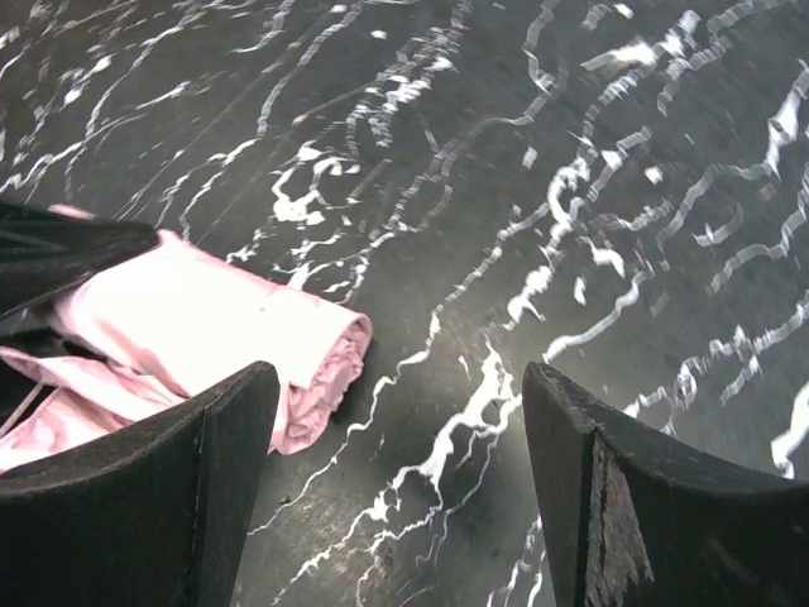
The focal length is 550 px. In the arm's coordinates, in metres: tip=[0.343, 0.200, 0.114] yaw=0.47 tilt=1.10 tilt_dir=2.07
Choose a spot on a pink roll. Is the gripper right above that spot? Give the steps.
Pink roll: pixel (216, 329)
Where the gripper would land: (420, 398)
Error right in the image ≈ -0.067 m
Error up in the image ≈ 0.021 m
Image right, in the arm's axes = (cos(yaw), sin(yaw)) = (cos(0.47), sin(0.47)) = (0.892, 0.453)
Image up, in the arm's axes = (-sin(yaw), cos(yaw)) = (-0.453, 0.892)
Move = error right * image right + error up * image up = -0.067 * (0.892, 0.453) + 0.021 * (-0.453, 0.892) = (-0.069, -0.012) m
Goal = tip + move = (0.343, 0.200) + (-0.069, -0.012) = (0.274, 0.188) m
Distance to move = sqrt((-0.069)^2 + (-0.012)^2) = 0.070 m
Lined up (within 0.02 m)? 0.070 >= 0.02, so no
